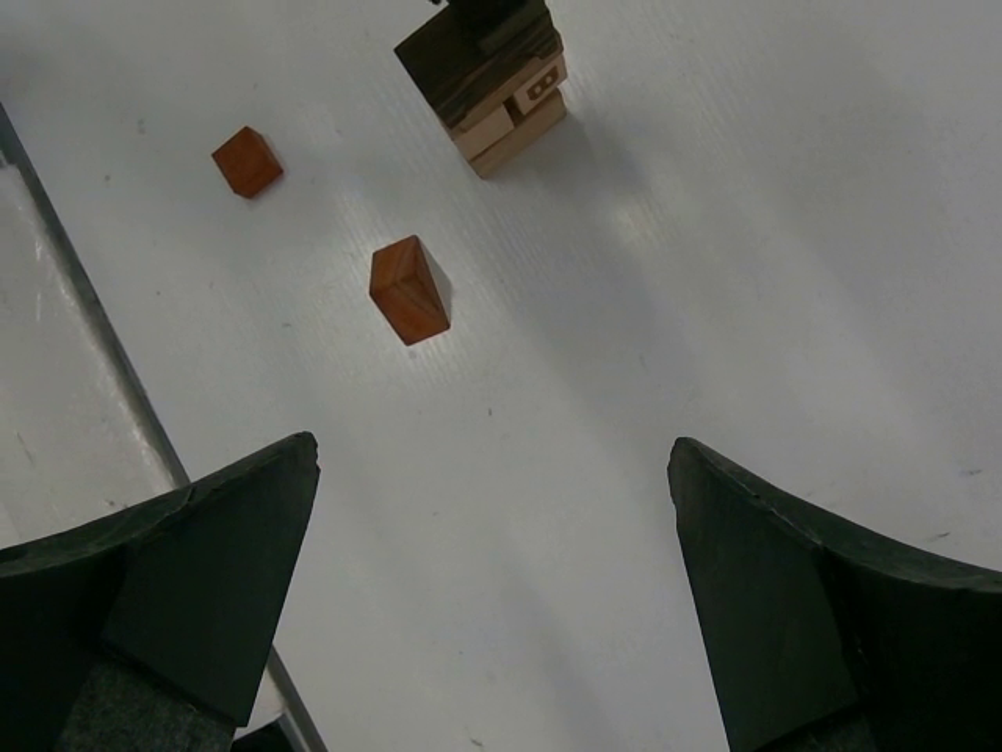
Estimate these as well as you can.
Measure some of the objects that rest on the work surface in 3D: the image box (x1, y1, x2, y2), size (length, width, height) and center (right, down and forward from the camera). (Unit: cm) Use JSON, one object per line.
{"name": "reddish-brown wooden block", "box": [369, 237, 451, 346], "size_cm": [5.6, 3.2, 2.9], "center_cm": [-5.2, -4.9, 34.6]}

